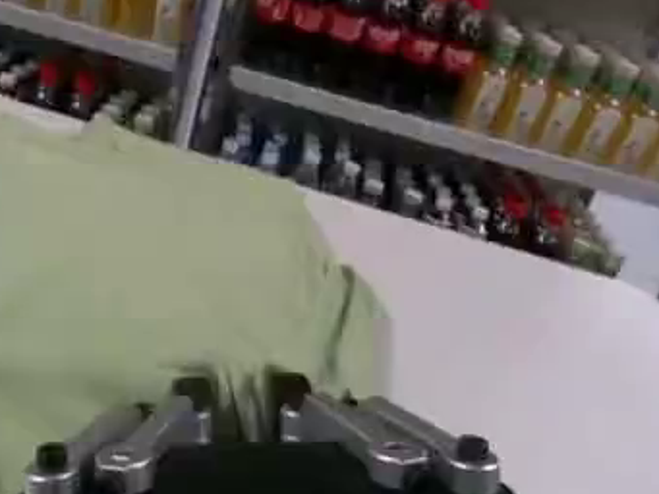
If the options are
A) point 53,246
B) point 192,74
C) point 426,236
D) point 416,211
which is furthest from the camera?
point 416,211

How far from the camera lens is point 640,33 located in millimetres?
1567

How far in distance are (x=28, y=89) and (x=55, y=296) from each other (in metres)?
1.108

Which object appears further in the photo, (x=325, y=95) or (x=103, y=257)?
(x=325, y=95)

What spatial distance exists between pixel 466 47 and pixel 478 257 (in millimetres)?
800

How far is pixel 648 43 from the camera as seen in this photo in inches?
62.16

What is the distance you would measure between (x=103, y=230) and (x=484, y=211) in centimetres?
107.3

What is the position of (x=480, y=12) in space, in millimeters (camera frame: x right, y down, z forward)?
(265, -423, 1213)

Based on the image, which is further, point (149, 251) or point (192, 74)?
point (192, 74)

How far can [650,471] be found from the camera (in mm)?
356

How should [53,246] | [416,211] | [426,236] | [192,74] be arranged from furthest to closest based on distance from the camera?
[416,211] > [192,74] > [426,236] > [53,246]

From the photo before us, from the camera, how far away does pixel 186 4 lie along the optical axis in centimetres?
118.1

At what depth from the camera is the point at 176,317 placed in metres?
0.326

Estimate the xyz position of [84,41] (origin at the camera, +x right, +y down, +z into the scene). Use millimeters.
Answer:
(-472, -397, 1176)

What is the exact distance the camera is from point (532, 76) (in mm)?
1253

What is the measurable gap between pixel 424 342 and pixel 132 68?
119.5 cm

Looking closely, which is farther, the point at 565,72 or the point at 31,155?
the point at 565,72

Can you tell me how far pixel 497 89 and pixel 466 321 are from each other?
2.995ft

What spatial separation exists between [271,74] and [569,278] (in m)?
0.789

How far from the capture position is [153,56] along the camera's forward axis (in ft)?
3.880

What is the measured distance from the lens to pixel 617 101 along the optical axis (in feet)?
4.210

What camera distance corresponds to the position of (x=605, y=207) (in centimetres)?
186.3

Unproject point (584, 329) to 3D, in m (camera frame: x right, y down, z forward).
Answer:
(0.179, 0.059, 0.490)
